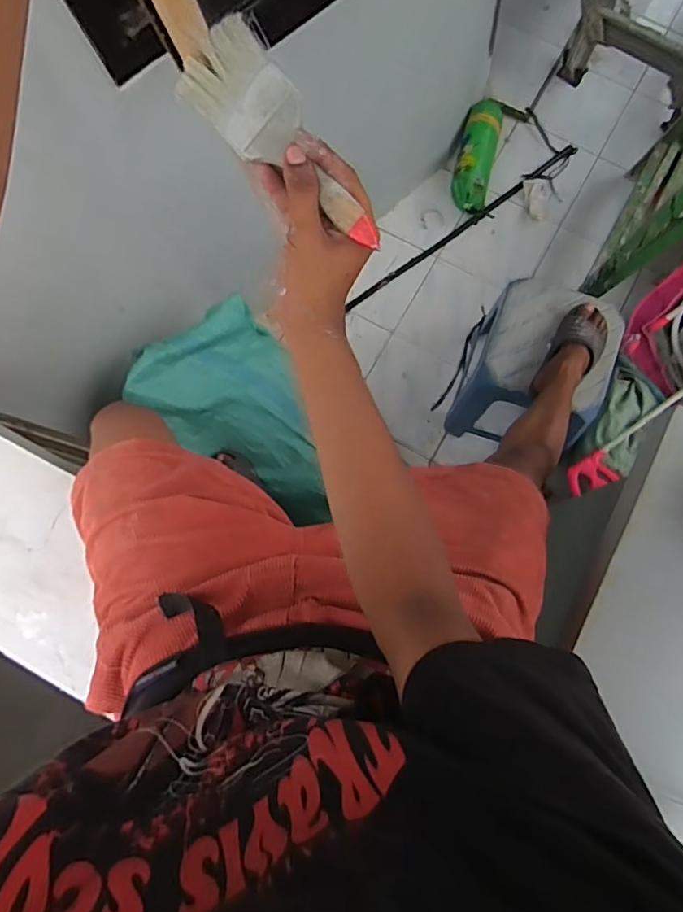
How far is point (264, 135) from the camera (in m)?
0.372
